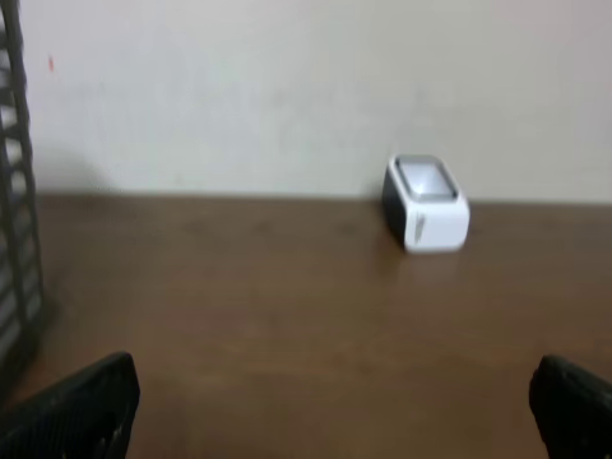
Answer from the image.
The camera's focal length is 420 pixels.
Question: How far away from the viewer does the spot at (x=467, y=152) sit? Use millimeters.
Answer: 624 millimeters.

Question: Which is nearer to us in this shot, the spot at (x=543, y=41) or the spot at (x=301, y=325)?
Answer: The spot at (x=301, y=325).

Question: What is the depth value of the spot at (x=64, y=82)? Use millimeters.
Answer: 507 millimeters.

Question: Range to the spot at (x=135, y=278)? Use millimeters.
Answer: 422 millimeters.

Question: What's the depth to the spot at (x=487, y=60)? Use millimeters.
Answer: 562 millimeters.

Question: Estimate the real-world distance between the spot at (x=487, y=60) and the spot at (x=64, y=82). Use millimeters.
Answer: 547 millimeters.

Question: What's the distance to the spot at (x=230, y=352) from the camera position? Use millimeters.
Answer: 346 millimeters.

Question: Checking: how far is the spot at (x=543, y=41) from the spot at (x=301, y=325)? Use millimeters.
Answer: 522 millimeters.

